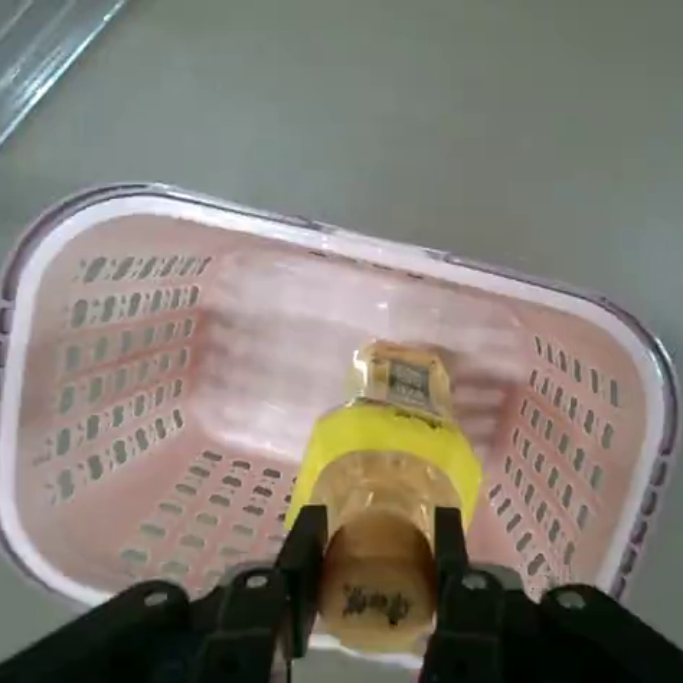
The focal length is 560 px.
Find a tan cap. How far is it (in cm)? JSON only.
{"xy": [378, 590], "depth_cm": 13.2}
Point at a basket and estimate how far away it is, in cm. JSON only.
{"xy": [180, 330], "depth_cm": 37.4}
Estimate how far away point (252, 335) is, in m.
0.404
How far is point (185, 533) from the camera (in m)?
0.317
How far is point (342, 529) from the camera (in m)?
0.143
